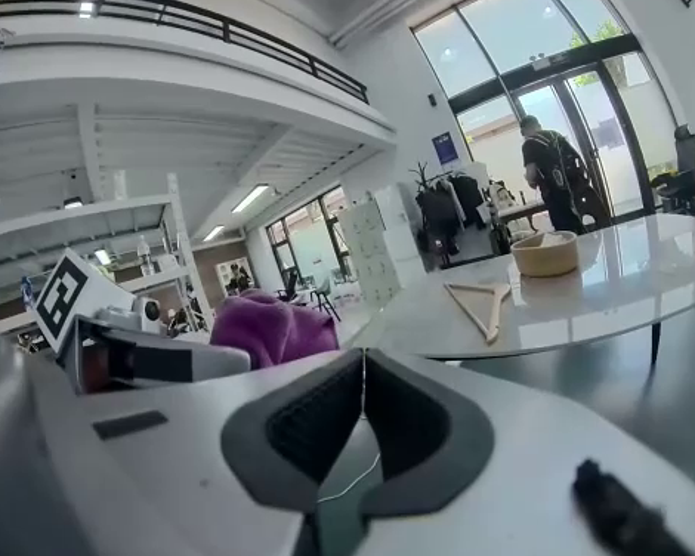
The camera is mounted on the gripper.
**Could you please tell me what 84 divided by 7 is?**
84 divided by 7 is 12.

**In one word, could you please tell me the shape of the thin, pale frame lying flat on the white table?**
Triangular

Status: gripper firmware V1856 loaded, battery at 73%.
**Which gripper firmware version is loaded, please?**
Version V1856

**Depth to pixel (x=500, y=147), please. I need it in feet. Format: JSON**
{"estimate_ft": 8.6}

**How far does the camera sit from the bowl near (x=544, y=253) in feet? Format: JSON**
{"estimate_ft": 1.6}

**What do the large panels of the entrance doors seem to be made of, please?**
Clear glass

**What's the depth to pixel (x=562, y=188) in feet? Format: JSON**
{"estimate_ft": 3.9}

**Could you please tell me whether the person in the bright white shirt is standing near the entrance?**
Yes, but the shirt is dark.

**Now find how far the bowl near (x=544, y=253) is from pixel (x=500, y=147). I need it in feet. Format: JSON**
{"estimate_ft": 11.2}

